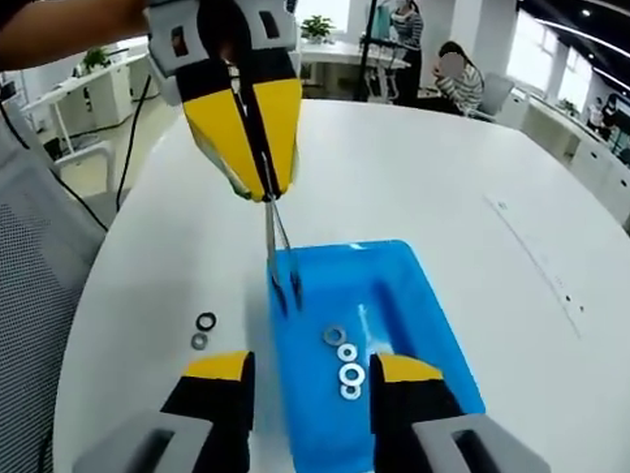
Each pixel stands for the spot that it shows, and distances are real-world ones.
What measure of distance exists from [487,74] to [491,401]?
2.446 m

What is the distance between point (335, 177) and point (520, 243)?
30.0 cm

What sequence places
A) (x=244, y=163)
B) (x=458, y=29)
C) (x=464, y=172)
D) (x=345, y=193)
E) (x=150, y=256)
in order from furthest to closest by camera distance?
(x=458, y=29), (x=464, y=172), (x=345, y=193), (x=150, y=256), (x=244, y=163)

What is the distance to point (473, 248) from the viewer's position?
0.312 metres

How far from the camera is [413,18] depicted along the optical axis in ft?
4.811

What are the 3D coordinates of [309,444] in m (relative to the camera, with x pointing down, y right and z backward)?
(0.146, -0.004, -0.152)

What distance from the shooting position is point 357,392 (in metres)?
0.181

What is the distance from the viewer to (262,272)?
0.868 ft

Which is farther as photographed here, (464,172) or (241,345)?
(464,172)

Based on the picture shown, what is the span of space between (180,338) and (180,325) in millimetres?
13

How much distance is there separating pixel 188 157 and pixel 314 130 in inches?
9.92

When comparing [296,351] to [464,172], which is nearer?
[296,351]

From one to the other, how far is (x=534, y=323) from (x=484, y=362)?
9.7 cm

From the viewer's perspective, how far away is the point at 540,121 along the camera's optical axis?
199.7 cm

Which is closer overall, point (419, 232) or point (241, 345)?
point (241, 345)

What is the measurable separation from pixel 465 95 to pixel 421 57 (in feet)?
1.925

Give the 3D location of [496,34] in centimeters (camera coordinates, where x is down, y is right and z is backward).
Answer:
(-303.5, 274.9, -262.1)

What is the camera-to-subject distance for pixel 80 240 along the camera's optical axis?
245mm

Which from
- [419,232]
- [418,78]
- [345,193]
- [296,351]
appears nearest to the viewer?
[296,351]

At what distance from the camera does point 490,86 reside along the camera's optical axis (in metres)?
1.667

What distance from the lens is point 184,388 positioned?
0.074m

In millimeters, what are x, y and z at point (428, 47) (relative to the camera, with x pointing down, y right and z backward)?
(-2854, 1729, -3198)

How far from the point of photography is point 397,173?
16.73 inches
